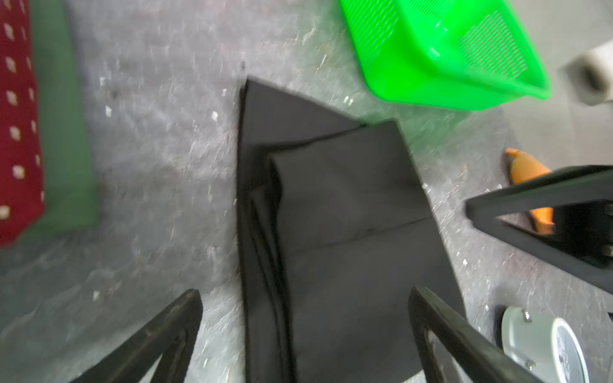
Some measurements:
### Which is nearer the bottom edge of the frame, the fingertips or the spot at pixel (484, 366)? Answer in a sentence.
The spot at pixel (484, 366) is closer to the bottom edge than the fingertips.

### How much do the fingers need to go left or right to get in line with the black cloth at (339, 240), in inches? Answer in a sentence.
The lateral move that lines the hand up with the black cloth at (339, 240) is 1.1 in to the right.

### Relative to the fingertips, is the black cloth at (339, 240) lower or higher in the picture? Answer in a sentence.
In the picture, the black cloth at (339, 240) appears higher than the fingertips.

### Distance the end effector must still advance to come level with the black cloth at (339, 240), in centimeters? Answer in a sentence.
Along the tool axis, the black cloth at (339, 240) sits beyond the tool tip by 8.1 cm.

